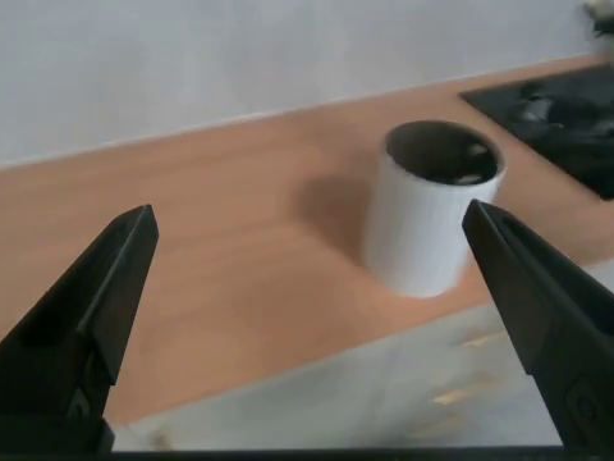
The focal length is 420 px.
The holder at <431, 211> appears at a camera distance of 17 inches.
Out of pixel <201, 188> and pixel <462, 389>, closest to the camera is pixel <201, 188>.
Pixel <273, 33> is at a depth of 30 inches.
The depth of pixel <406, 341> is 23 inches.
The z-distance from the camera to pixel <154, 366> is 18 inches.
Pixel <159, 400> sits 17 inches from the camera.
